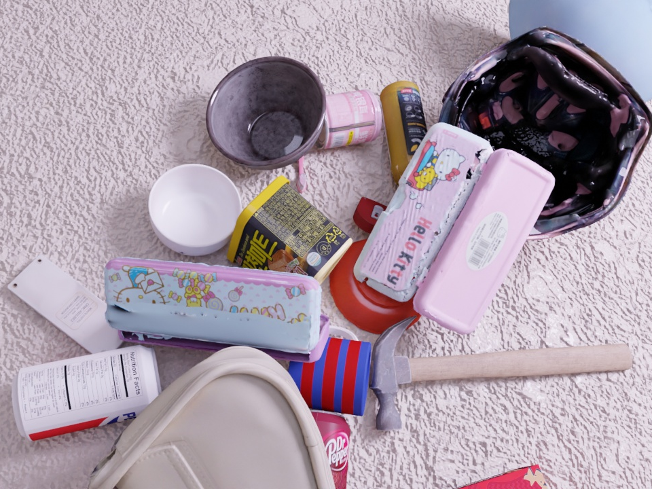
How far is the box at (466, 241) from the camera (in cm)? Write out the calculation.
Edge pixels: (512, 151), (423, 316)
Physical size ≈ 20.3 cm
Size in the image = √((512 - 423)² + (316 - 151)²) = 187 px
Focal length ≈ 620 px
Distance from the camera = focal length × physical size / size in the image = 620 × 20.3 / 187 = 67.3 cm
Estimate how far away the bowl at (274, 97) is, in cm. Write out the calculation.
Edge pixels: (206, 113), (325, 113)
Physical size ≈ 14.5 cm
Size in the image = 325 - 206 = 119 px
Distance from the camera = focal length × physical size / size in the image = 620 × 14.5 / 119 = 75.5 cm
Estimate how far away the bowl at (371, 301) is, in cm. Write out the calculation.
Edge pixels: (351, 244), (411, 326)
Physical size ≈ 11.8 cm
Size in the image = √((411 - 351)² + (326 - 244)²) = 102 px
Distance from the camera = focal length × physical size / size in the image = 620 × 11.8 / 102 = 71.7 cm
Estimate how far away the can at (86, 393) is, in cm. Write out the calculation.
Edge pixels: (13, 407), (159, 378)
Physical size ≈ 14.6 cm
Size in the image = √((159 - 13)² + (407 - 378)²) = 149 px
Distance from the camera = focal length × physical size / size in the image = 620 × 14.6 / 149 = 60.8 cm
